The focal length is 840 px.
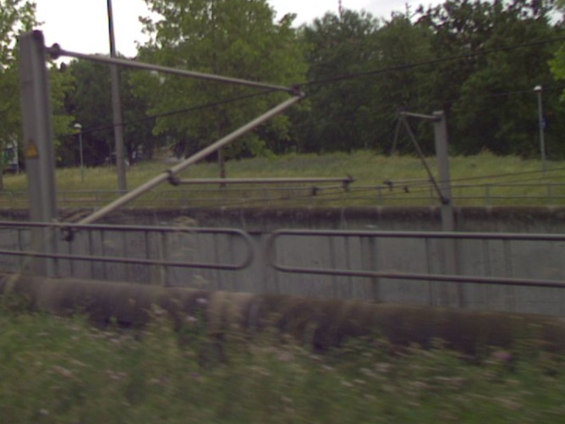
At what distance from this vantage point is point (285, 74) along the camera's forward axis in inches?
1355

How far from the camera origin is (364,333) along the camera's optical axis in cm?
1920

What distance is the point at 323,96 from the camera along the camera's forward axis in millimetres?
65755

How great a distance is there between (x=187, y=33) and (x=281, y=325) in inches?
674

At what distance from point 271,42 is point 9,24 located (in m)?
16.2

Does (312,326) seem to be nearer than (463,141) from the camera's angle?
Yes

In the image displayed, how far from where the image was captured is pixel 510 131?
172 ft

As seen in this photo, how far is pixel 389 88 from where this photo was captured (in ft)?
209

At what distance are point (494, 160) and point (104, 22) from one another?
23321 mm

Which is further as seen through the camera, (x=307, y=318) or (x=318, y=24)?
(x=318, y=24)

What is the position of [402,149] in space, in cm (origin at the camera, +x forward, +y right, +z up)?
(6588, 863, 463)

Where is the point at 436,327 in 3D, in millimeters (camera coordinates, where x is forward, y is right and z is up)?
(18534, 3076, -2305)

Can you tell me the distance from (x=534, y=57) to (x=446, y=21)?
8.53 metres

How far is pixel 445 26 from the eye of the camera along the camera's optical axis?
195ft

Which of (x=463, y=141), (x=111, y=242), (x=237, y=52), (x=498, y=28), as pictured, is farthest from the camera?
(x=463, y=141)

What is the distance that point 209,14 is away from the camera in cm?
3566

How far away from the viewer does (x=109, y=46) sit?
36.5 meters

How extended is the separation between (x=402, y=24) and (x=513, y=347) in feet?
164

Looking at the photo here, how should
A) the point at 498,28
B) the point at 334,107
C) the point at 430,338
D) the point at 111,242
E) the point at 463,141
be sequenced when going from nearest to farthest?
1. the point at 430,338
2. the point at 111,242
3. the point at 498,28
4. the point at 463,141
5. the point at 334,107

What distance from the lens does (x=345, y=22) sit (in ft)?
220

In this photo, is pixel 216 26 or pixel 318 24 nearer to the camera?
pixel 216 26

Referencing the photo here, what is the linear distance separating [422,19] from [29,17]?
28179mm

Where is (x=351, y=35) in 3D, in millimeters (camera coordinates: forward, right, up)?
(67377, 5161, 13357)
